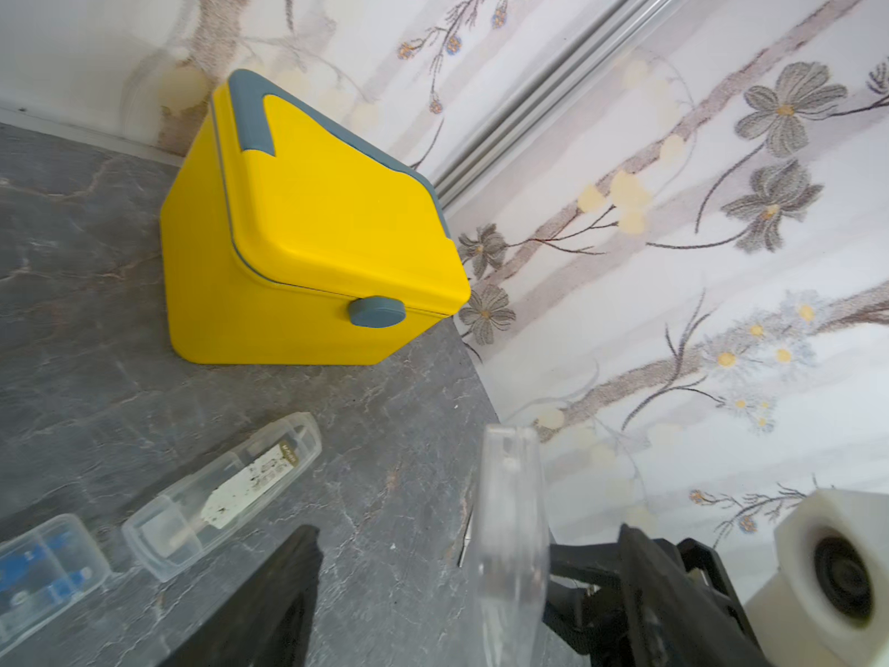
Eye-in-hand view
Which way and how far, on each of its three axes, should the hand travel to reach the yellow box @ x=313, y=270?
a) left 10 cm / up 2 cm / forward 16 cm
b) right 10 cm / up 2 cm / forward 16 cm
a
